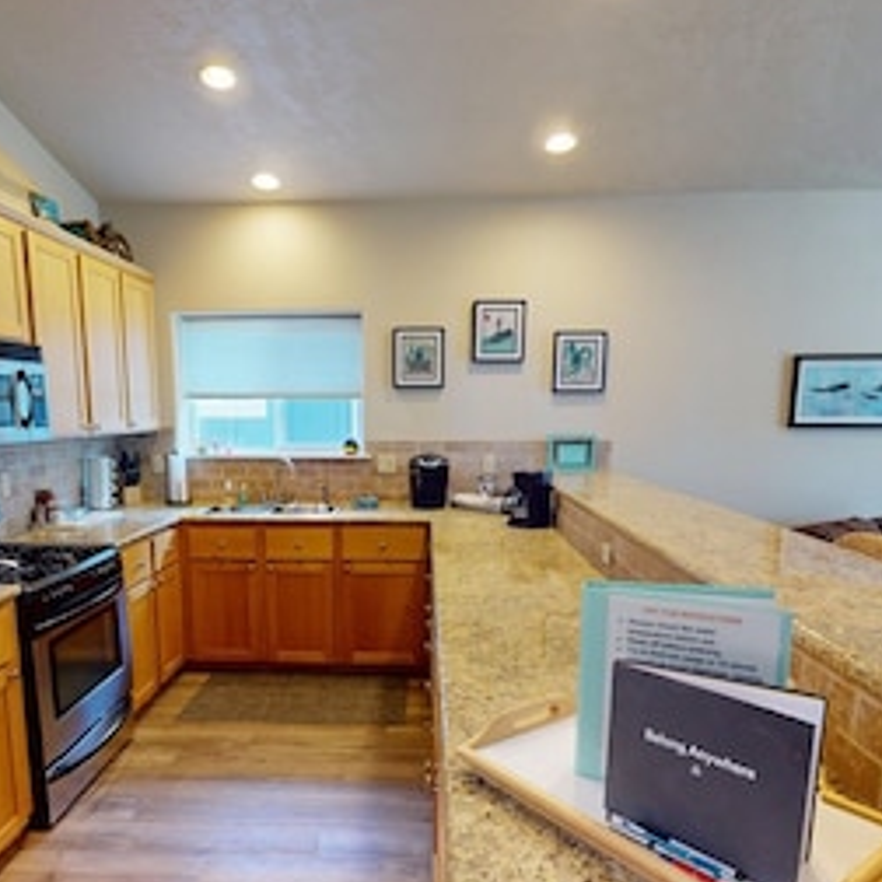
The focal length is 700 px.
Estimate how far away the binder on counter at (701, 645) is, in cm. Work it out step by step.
Opposite edges: (577, 678), (789, 678)
Physical size ~ 24.9 cm
Apparent size = 789 - 577 = 212 px
Depth = focal length * physical size / apparent size = 700 * 24.9 / 212 = 82.2 cm
